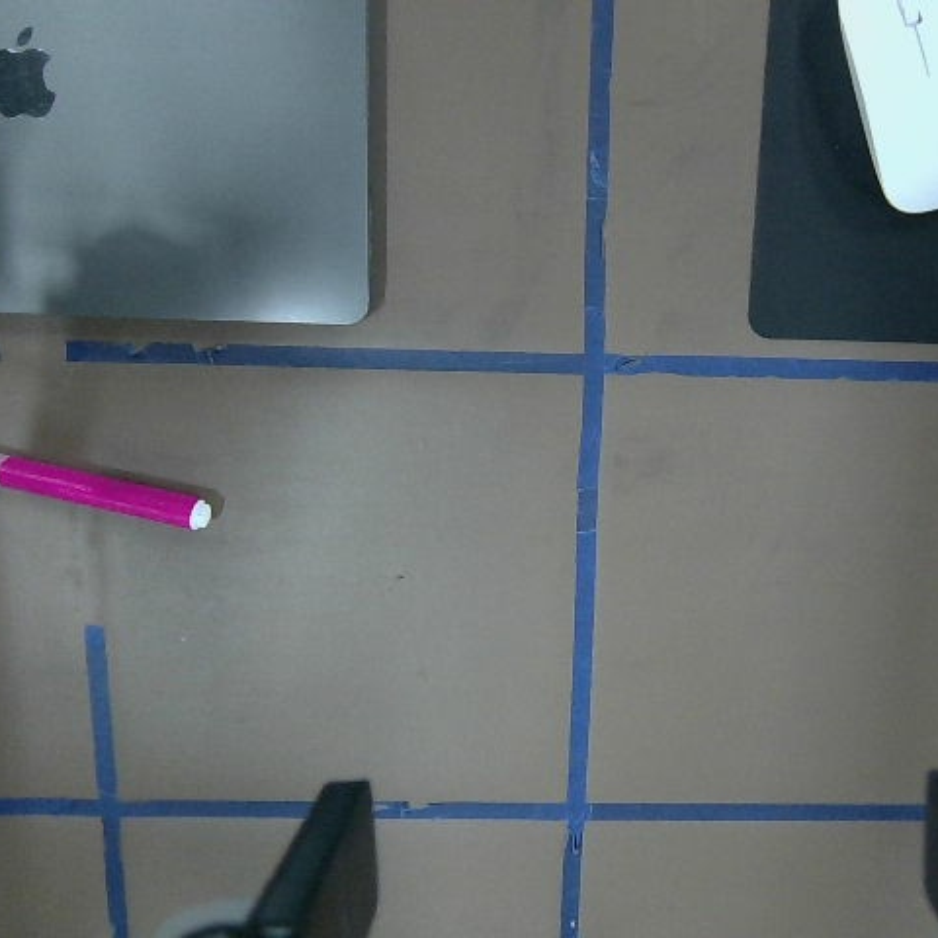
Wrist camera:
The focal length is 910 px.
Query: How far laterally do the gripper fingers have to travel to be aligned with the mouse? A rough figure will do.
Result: Right: 136 mm
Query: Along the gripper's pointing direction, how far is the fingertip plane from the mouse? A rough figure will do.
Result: 260 mm
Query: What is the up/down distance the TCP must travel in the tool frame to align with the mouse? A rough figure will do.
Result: Up: 209 mm
